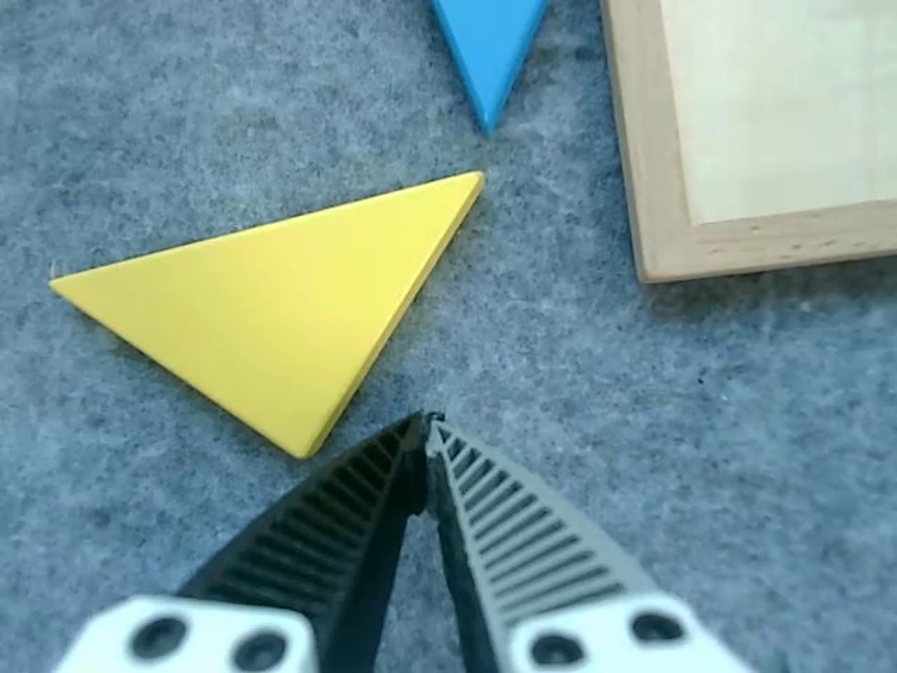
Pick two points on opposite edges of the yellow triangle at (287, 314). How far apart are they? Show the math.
True size ≈ 4.4 cm
Endpoints: (265, 226), (320, 441)
Size in pixels = √((320 − 265)² + (441 − 226)²) = 222 px
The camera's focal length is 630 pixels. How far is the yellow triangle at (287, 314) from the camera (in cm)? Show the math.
Depth = focal length × true size / size in pixels = 630 × 4.4 / 222 = 12.5 cm
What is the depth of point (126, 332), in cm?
12.7
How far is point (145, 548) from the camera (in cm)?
13.3
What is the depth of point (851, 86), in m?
0.12
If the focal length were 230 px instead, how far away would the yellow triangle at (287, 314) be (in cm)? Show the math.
Depth = focal length × true size / size in pixels = 230 × 4.4 / 222 = 4.6 cm
